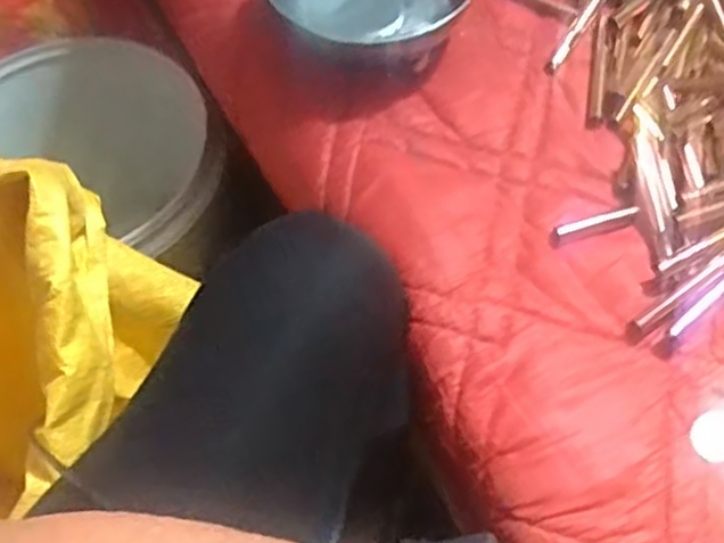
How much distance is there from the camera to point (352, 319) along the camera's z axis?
429 mm

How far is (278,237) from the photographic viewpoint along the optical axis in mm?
406

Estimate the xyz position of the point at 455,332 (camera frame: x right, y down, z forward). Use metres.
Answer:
(0.050, 0.032, 0.416)

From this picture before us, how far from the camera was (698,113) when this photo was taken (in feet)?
1.494

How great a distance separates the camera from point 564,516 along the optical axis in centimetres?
36.6

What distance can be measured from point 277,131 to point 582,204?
0.693 feet

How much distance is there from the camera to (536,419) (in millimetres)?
387

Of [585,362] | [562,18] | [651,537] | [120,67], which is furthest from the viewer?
[120,67]

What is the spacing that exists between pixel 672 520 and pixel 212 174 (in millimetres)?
476

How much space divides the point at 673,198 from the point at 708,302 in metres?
0.063

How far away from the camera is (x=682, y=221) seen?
425 mm

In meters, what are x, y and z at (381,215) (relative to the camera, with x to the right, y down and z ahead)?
(0.012, -0.032, 0.453)

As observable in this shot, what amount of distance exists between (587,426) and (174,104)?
0.658 metres

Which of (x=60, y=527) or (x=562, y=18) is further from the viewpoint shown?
(x=562, y=18)

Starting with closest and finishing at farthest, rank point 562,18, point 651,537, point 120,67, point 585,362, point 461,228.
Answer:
point 651,537 → point 585,362 → point 461,228 → point 562,18 → point 120,67

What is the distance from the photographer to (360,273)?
1.376ft

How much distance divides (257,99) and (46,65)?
0.421m

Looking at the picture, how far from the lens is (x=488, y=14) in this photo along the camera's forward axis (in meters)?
0.527

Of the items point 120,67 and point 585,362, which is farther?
point 120,67

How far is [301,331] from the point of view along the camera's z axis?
430mm

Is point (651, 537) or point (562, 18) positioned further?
point (562, 18)

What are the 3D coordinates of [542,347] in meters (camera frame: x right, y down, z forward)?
(0.094, 0.040, 0.408)

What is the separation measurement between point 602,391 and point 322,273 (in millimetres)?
155
